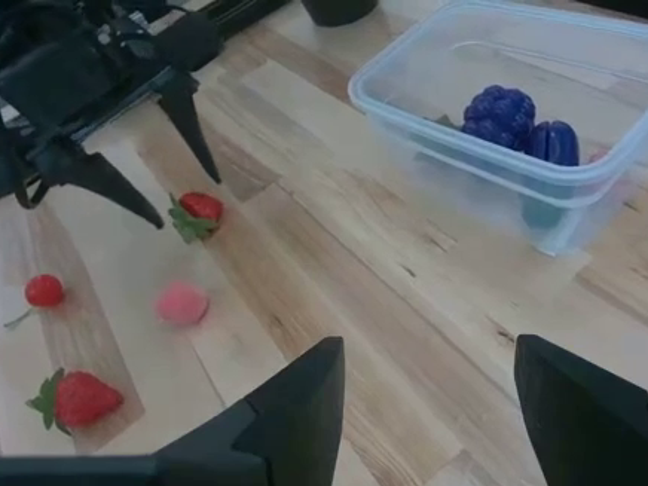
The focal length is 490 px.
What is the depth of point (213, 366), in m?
0.31
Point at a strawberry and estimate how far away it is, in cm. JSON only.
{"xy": [78, 399], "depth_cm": 28.8}
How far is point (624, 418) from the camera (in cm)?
6.6
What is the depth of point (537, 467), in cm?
22.5
